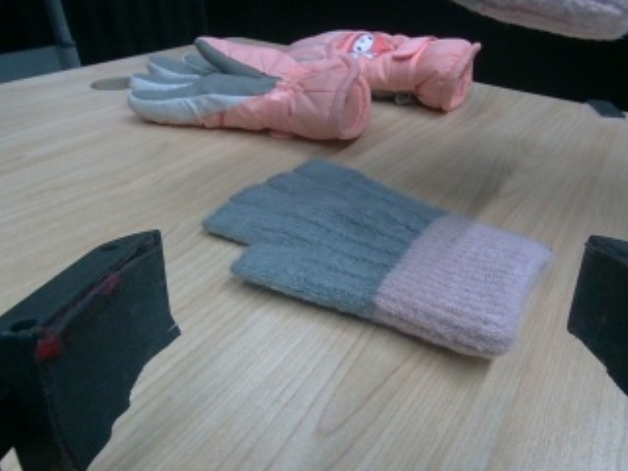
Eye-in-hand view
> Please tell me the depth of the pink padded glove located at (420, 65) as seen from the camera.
0.366 m
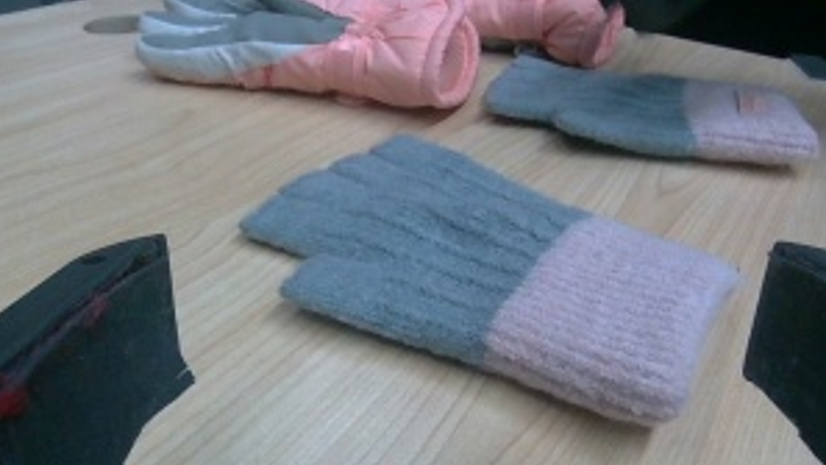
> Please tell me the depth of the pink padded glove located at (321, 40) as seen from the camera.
0.316 m
